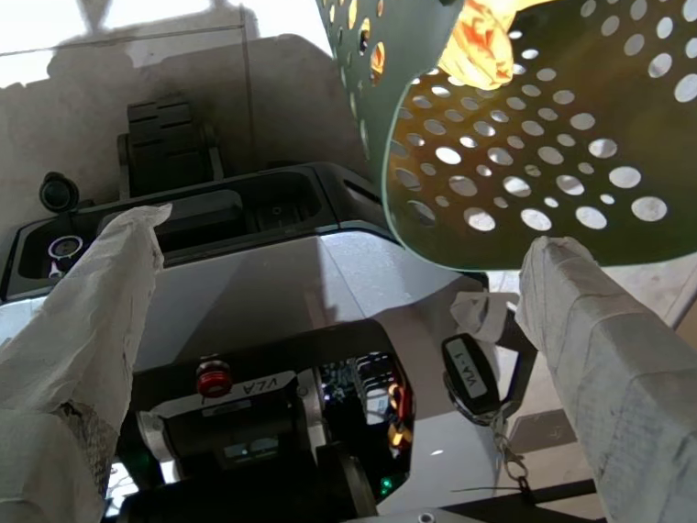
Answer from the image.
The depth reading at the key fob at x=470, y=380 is 16.3 inches.
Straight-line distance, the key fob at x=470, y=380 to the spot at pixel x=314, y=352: 4.8 inches.
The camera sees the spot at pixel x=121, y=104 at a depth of 21.9 inches.
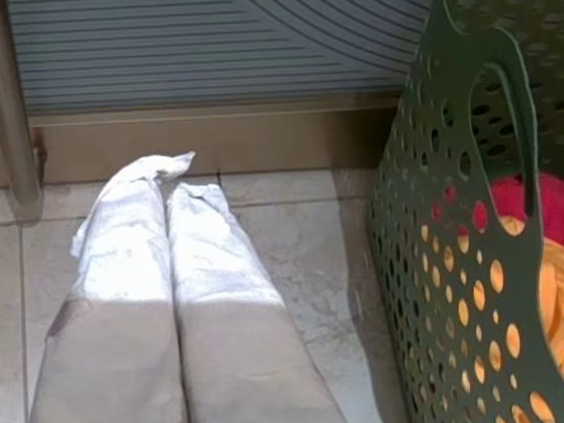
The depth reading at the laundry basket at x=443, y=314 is 23.8 inches.
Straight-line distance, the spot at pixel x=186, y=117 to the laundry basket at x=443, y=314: 11.2 inches.
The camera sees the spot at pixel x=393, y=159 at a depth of 27.3 inches.
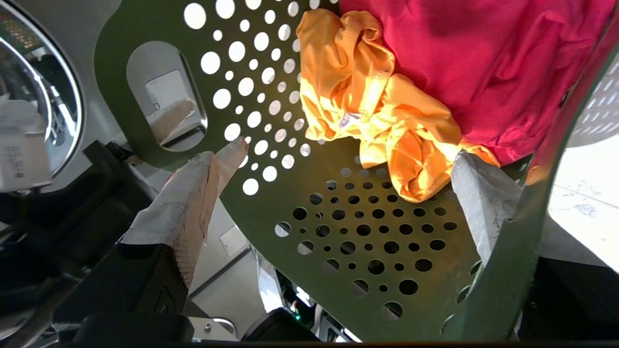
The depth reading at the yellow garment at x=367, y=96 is 11.7 inches.
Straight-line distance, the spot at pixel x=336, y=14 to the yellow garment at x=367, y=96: 3.9 inches.
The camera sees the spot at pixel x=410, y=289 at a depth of 12.5 inches.
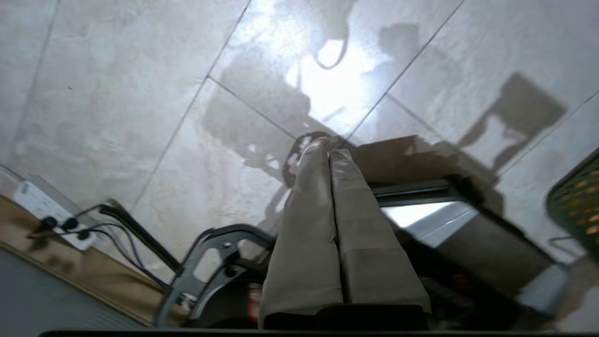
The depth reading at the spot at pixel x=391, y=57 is 24.4 inches.
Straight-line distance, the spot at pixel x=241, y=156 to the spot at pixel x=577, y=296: 37.8 inches.
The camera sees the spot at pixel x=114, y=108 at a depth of 28.6 inches.
